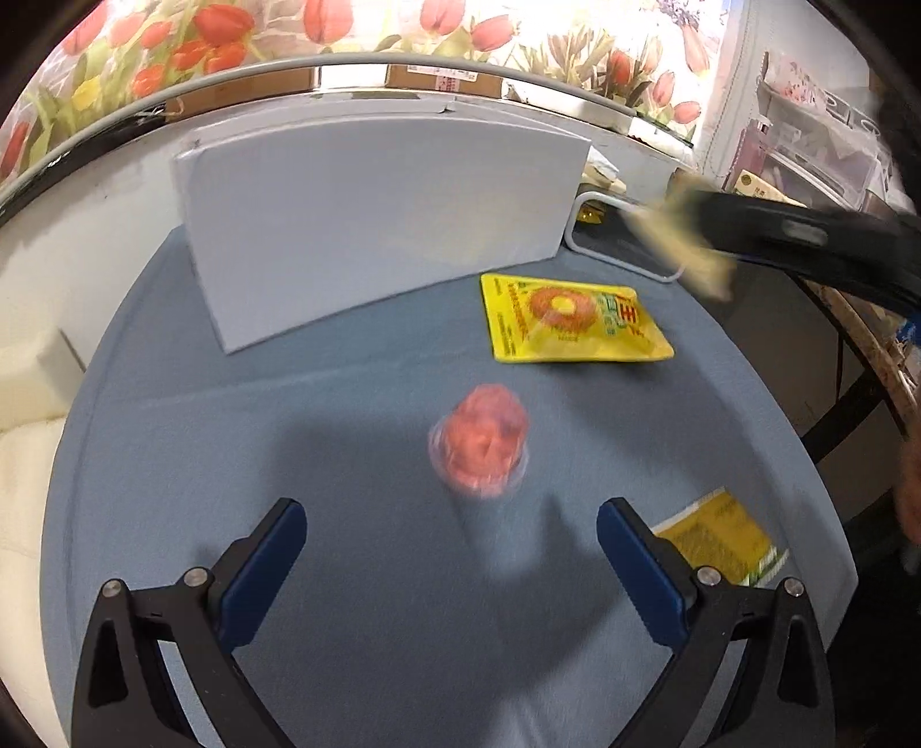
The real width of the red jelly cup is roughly 3.9 cm.
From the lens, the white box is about 18.2 cm away.
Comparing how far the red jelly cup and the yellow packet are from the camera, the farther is the yellow packet.
